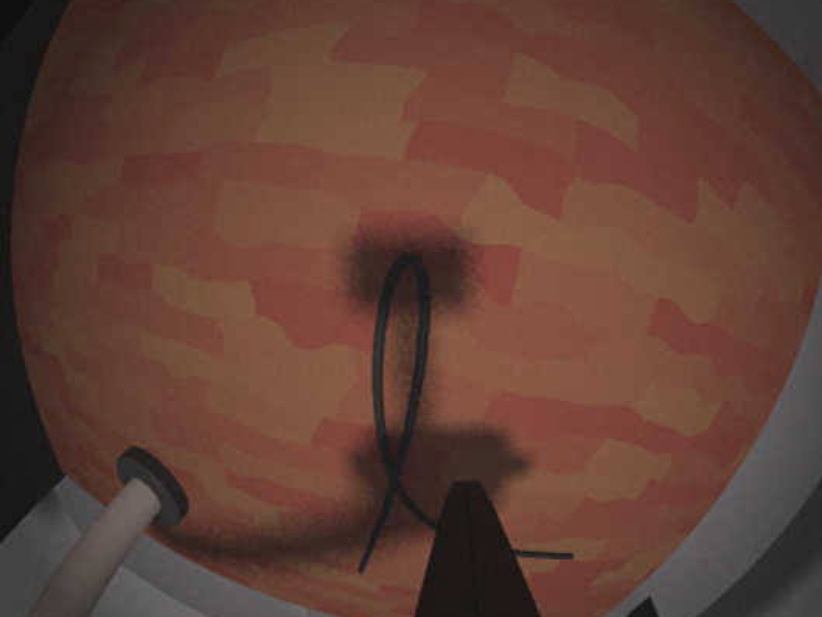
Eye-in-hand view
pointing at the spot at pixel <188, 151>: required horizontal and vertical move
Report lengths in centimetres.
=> 16.3cm to the left / 17.6cm up
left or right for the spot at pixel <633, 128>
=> right
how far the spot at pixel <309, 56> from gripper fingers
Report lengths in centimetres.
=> 23.6cm
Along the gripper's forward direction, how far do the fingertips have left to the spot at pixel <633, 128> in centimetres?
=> 5.0cm
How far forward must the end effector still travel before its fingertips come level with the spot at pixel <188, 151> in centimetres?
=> 4.9cm
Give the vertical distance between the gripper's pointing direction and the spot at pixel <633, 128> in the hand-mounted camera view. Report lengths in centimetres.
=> 17.8cm up
